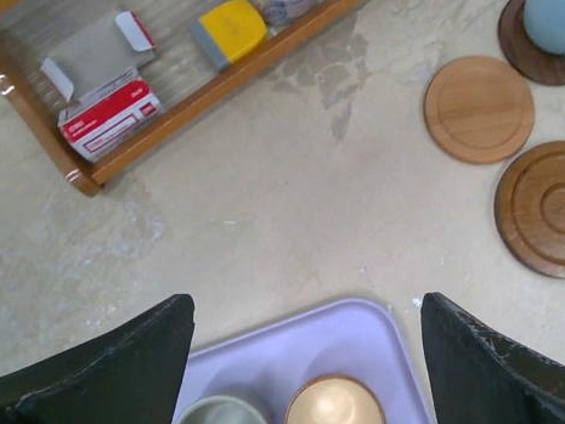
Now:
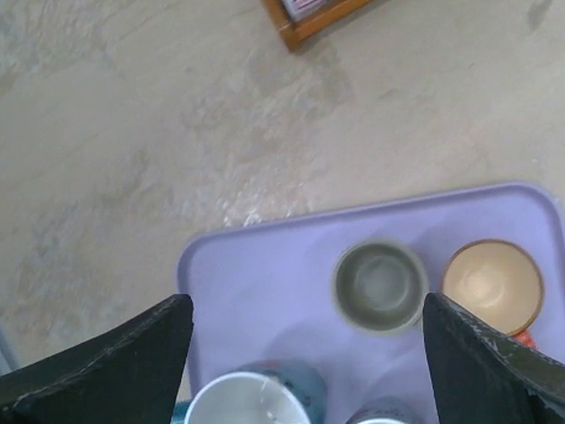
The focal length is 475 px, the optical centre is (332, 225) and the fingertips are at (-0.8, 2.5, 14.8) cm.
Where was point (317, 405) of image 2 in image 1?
out of view
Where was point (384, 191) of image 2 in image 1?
[219, 327]
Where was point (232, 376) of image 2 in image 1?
out of view
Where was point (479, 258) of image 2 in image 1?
[321, 393]
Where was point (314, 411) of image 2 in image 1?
out of view
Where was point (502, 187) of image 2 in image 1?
[337, 305]
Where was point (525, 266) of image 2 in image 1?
[365, 397]
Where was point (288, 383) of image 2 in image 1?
out of view
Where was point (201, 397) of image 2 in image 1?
out of view
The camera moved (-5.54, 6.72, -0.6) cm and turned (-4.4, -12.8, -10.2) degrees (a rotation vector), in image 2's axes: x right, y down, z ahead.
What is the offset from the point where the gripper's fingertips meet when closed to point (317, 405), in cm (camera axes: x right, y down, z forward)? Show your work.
Match in image 1: out of view, so can't triangulate
Estimated depth ≈ 30.4 cm
Right of the camera = (x − centre x) × depth ÷ focal length = (317 − 332) × 30.4 ÷ 475 = -1.0 cm
Down from the camera = (y − centre y) × depth ÷ focal length = (405 − 225) × 30.4 ÷ 475 = 11.5 cm
From the fingertips = (right, down, depth) − fingertips = (-1.0, 11.5, 30.4) − (-0.8, 2.5, 14.8) = (-0.2, 9.0, 15.6) cm
Would the fingertips close on that exact spot? no
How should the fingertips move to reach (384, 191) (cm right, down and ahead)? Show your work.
Match in image 1: (219, 327)
Lens distortion: small
Corrected for the turn = (219, 327) rotated by (4.4, 12.8, 10.2) degrees = (315, 276)
Disparity in y = 276 − 191 = 85 px
Pixels from centre = 276 − 225 = 51 px
Depth = (focal length × move down − pixels from centre × move ahead) ÷ disparity = (475 × 6.72 − 51 × (-0.6)) ÷ 85 = (3192 − (-30.6)) ÷ 85 = 3222.6 ÷ 85 = 37.9 cm
Right of the camera = (x − centre x) × depth ÷ focal length = (384 − 332) × 37.9 ÷ 475 = 4.1 cm
Down from the camera = (y − centre y) × depth ÷ focal length = (191 − 225) × 37.9 ÷ 475 = -2.7 cm
From the fingertips = (right, down, depth) − fingertips = (4.1, -2.7, 37.9) − (-0.8, 2.5, 14.8) = (4.9, -5.2, 23.1) cm
Would the fingertips close on that exact spot? no
